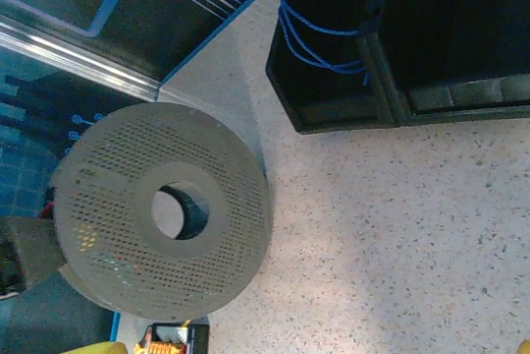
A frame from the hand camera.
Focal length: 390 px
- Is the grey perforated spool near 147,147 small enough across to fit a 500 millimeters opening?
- Yes.
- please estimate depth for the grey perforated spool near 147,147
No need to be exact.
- 34 centimeters.
